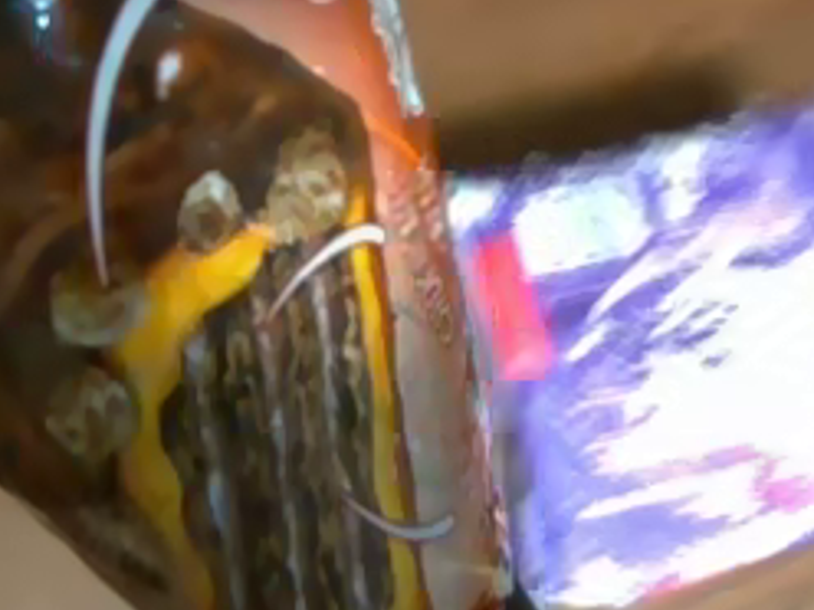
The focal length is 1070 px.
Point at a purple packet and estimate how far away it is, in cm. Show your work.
Pixel: (710, 411)
Endpoints: (647, 146), (742, 561)
Size in the image = sqrt((742 - 647)**2 + (561 - 146)**2) = 426 px
Physical size ~ 11.7 cm
Depth = focal length * physical size / size in the image = 1070 * 11.7 / 426 = 29.4 cm
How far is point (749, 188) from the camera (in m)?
0.299
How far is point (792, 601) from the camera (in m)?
0.348
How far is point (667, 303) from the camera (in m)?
0.288
